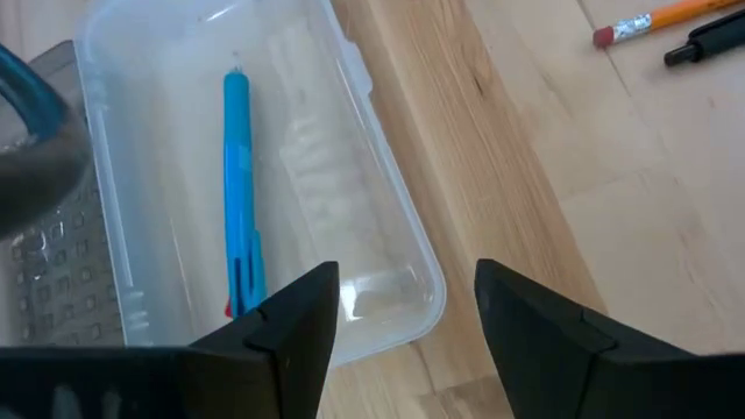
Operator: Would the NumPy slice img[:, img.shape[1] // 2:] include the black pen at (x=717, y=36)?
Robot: yes
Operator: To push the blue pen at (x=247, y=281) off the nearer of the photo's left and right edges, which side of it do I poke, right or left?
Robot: right
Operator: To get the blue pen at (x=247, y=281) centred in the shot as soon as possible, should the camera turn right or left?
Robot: left
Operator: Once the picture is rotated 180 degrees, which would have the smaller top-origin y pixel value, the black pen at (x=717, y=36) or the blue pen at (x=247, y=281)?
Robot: the blue pen
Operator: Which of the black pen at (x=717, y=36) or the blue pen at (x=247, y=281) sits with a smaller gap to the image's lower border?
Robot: the blue pen
